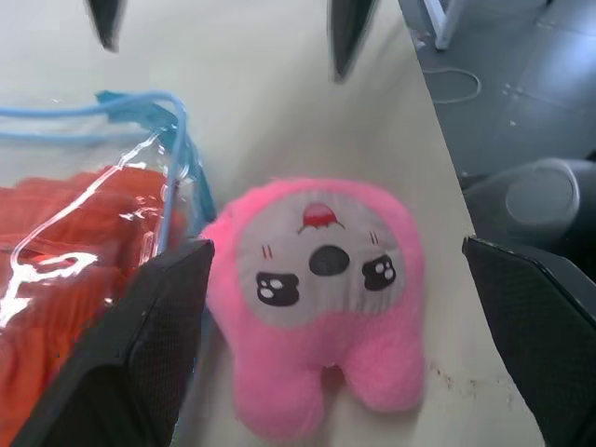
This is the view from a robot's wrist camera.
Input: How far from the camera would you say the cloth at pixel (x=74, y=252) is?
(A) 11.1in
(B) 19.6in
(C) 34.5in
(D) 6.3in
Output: D
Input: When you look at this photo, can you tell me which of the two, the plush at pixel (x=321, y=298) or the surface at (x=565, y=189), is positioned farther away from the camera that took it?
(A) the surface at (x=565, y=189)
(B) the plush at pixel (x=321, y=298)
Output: A
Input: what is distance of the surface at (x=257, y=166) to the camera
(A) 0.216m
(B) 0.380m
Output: A
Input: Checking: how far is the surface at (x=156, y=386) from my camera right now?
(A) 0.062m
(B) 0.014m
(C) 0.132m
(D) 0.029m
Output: A
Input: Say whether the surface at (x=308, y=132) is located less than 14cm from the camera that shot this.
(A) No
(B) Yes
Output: A
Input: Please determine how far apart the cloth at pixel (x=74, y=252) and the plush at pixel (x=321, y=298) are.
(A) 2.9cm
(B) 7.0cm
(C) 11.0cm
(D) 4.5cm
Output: C
